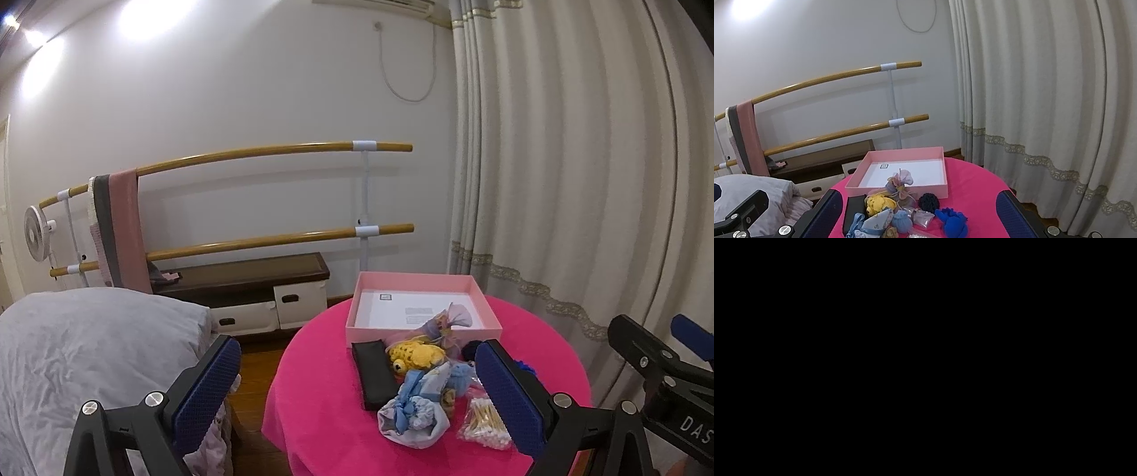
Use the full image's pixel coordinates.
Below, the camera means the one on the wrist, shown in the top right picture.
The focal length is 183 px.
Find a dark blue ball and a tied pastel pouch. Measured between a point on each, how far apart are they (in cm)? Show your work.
Dark blue ball: at (927, 201), depth ~ 43.1 cm
Tied pastel pouch: at (900, 184), depth ~ 43.4 cm
Offset across the image ~ 7.8 cm
Depth offset = 43.4 - 43.1 = 0.3 cm
Distance = sqrt(offset across the image**2 + depth offset**2) = sqrt(7.8**2 + 0.3**2) = 7.8 cm
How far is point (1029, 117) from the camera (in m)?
1.05
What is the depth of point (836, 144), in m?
1.69
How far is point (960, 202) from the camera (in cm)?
44.6
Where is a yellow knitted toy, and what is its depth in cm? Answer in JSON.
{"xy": [880, 204], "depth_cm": 38.4}
